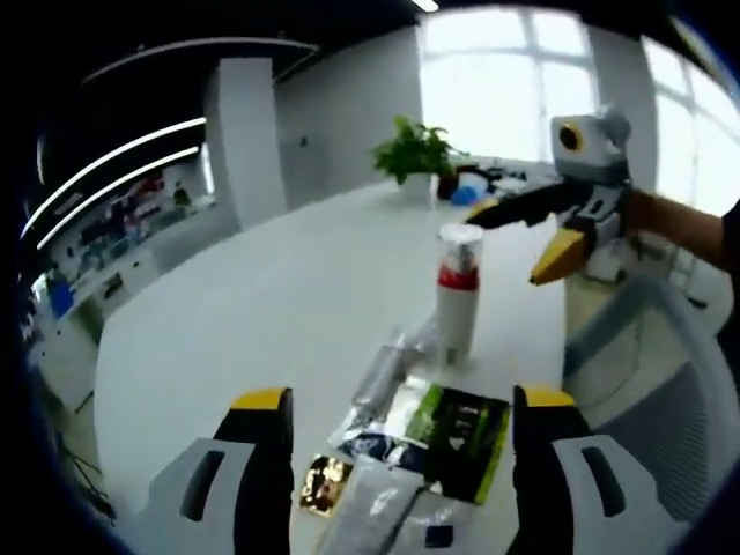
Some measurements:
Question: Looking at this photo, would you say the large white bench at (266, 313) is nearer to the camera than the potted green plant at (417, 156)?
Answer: Yes

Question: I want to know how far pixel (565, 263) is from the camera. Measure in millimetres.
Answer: That's 131 millimetres.

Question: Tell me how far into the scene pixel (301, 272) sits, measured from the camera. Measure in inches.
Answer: 20.5 inches.

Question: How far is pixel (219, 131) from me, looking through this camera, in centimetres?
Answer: That's 161.7 centimetres.

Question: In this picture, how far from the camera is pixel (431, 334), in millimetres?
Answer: Approximately 290 millimetres.

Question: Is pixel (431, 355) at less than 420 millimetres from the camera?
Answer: Yes

